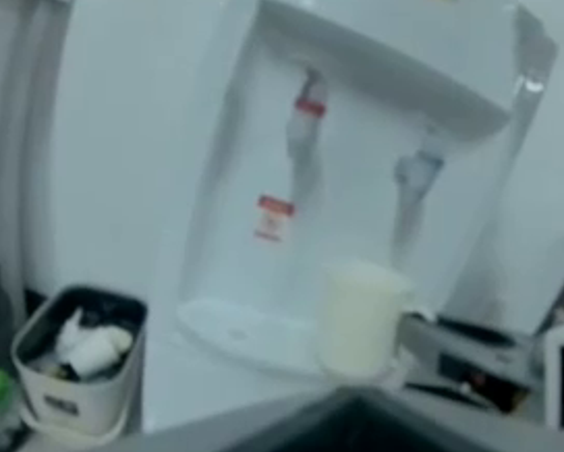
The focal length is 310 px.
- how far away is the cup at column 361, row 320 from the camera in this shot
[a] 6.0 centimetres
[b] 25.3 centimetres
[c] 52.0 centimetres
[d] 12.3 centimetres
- [b] 25.3 centimetres
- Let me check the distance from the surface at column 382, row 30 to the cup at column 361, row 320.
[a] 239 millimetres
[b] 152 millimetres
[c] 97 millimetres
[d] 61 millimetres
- [a] 239 millimetres
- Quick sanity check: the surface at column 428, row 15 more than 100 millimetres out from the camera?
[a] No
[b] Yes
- [b] Yes
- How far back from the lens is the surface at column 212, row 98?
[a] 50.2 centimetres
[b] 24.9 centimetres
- [b] 24.9 centimetres
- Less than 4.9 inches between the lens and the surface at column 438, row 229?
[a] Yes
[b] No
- [b] No
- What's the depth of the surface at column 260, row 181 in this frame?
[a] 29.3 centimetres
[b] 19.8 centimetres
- [a] 29.3 centimetres
